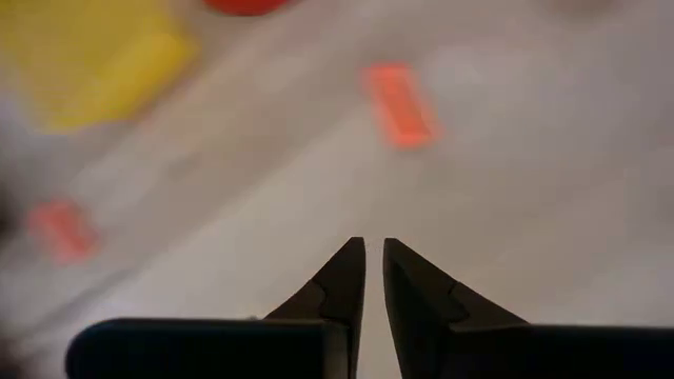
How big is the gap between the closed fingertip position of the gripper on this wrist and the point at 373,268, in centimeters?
16.0

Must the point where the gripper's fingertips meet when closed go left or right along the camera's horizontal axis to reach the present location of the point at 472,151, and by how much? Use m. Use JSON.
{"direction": "right", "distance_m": 0.084}

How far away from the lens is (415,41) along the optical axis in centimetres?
24.0

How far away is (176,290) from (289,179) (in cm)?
14.1

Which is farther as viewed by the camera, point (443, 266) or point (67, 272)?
point (67, 272)

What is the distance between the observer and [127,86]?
0.239 m

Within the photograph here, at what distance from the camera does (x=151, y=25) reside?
0.267 meters

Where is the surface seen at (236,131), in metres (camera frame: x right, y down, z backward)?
(-0.082, -0.049, -0.268)

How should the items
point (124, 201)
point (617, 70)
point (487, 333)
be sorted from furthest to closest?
point (124, 201) > point (617, 70) > point (487, 333)

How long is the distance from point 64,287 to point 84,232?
6.0 cm

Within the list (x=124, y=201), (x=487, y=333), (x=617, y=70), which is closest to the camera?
(x=487, y=333)

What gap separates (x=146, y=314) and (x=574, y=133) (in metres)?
0.370

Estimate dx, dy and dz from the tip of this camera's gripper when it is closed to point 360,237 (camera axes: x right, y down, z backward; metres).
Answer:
(0.006, 0.015, -0.152)

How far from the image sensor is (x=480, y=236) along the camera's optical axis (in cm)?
24.7

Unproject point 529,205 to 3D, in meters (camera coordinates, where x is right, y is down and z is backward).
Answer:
(0.133, 0.009, -0.239)

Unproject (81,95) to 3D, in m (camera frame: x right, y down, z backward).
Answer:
(-0.200, -0.076, -0.260)

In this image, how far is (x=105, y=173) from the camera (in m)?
0.291

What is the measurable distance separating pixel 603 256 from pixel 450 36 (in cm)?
18.7

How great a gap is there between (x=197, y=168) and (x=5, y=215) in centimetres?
19.9

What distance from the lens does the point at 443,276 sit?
7.7cm

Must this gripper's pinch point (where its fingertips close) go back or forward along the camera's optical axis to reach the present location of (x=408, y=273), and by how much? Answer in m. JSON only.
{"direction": "back", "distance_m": 0.031}

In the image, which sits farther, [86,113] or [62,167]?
[62,167]

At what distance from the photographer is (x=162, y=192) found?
0.285 meters

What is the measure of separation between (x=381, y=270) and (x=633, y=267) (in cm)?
17.3

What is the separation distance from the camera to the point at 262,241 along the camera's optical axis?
275 mm

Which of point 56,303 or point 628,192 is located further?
point 56,303

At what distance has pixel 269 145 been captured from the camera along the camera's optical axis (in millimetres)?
265
